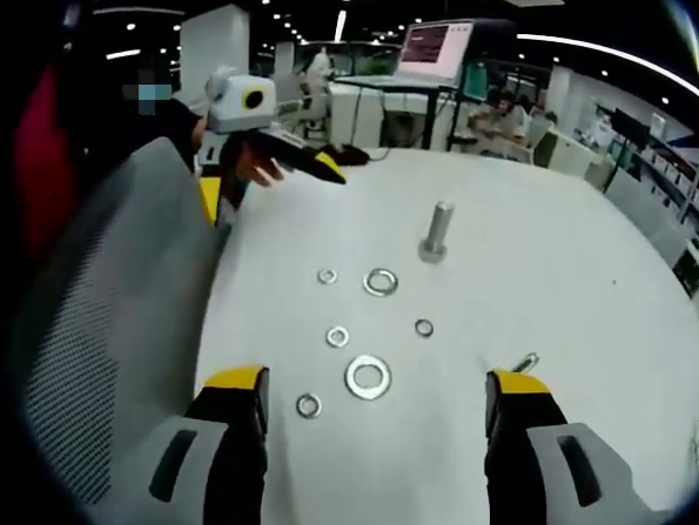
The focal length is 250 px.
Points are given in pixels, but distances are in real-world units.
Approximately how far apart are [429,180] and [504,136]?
193.7 cm

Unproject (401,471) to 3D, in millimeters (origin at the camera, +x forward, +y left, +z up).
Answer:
(121, -32, -141)

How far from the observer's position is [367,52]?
9.391ft

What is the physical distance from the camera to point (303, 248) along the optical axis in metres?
0.281

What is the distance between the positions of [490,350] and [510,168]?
57.4 cm

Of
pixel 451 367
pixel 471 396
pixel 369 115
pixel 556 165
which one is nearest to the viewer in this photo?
pixel 471 396

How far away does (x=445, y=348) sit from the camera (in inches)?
7.54

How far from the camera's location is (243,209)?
34.3 cm

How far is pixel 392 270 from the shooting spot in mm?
257

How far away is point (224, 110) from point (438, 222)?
0.787 ft

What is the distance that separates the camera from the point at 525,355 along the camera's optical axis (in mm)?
178

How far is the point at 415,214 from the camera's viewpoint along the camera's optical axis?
1.110 ft

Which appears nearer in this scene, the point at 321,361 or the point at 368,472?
the point at 368,472

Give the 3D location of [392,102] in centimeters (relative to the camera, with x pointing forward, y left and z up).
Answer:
(163.6, -31.7, 125.0)

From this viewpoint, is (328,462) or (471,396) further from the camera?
(471,396)

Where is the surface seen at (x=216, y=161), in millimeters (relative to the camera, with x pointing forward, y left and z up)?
(192, 123, 92)

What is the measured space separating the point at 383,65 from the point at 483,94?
254.0 centimetres

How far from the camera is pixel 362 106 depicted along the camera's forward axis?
177.2 centimetres

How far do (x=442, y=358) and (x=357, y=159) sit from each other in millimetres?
392

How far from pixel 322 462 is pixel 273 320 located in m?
0.127

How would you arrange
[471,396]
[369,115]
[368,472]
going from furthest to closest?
[369,115]
[471,396]
[368,472]

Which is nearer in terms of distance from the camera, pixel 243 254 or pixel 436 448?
pixel 436 448

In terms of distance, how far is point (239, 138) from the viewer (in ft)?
0.742
